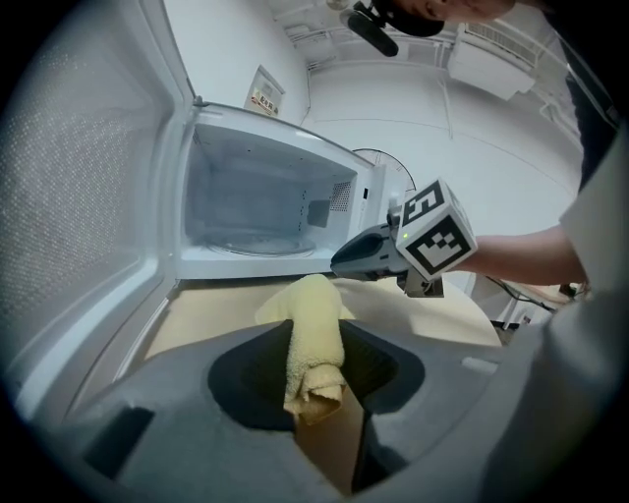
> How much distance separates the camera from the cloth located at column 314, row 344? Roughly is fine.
approx. 8 centimeters
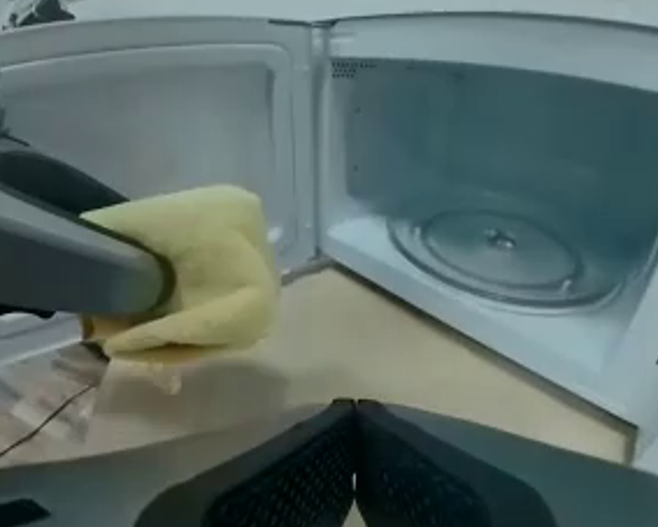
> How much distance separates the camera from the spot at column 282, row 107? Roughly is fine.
approx. 28 centimeters
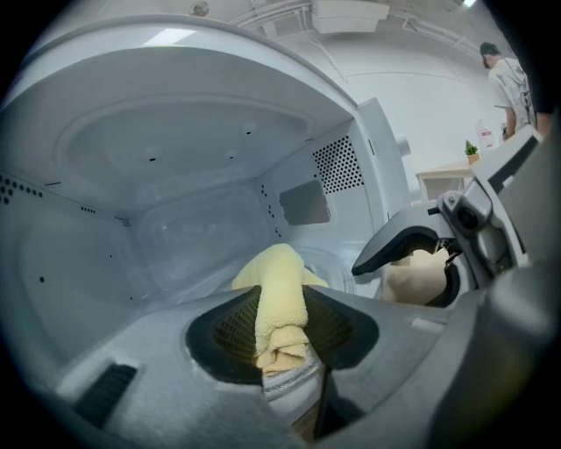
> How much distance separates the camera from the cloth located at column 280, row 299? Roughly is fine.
approx. 8 centimeters
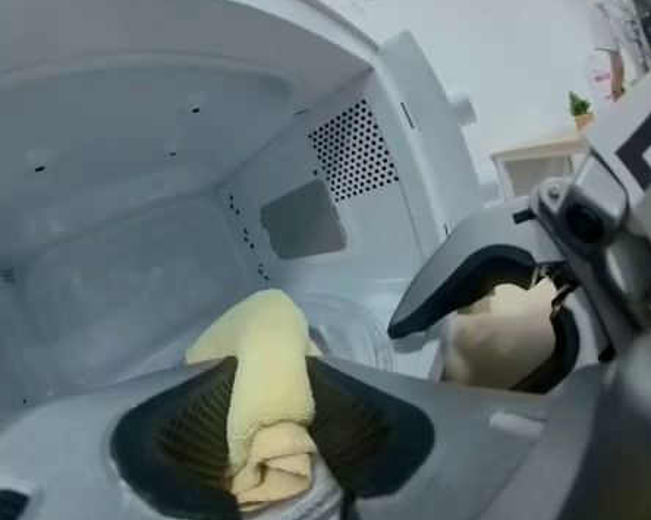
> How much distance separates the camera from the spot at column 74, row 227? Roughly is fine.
approx. 13 centimeters
